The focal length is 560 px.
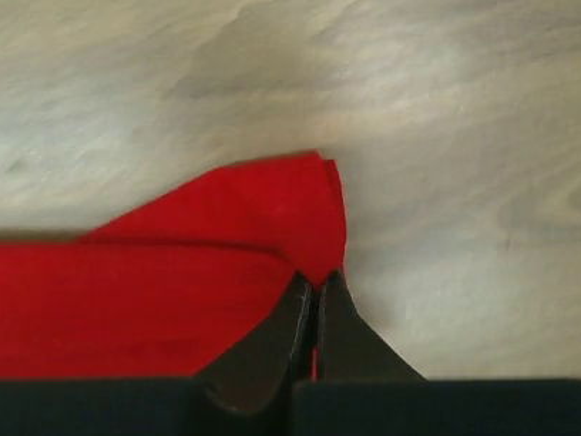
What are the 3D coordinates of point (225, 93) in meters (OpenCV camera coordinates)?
(-0.017, -0.034, 0.154)

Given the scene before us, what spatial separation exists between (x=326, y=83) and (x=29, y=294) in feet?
0.333

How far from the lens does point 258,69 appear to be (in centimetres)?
15.3

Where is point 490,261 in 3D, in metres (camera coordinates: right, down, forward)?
(0.060, 0.013, 0.165)

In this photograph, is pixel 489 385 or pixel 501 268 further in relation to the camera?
pixel 501 268

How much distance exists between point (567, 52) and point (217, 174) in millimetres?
106

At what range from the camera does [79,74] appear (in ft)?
0.502

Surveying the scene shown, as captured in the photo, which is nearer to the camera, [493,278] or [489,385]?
[489,385]

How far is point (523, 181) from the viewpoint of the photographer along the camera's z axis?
0.160 metres

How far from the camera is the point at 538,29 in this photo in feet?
0.496

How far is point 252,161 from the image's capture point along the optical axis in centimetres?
15.8

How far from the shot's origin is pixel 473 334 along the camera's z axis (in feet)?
0.555

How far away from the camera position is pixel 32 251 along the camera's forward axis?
0.160 metres

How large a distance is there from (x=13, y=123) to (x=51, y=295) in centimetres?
4.8

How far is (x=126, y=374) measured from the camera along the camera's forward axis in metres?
0.171

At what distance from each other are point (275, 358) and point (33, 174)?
10.2 centimetres

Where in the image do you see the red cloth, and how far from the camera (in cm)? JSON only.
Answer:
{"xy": [96, 291], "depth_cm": 16.2}

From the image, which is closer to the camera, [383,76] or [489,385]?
[489,385]
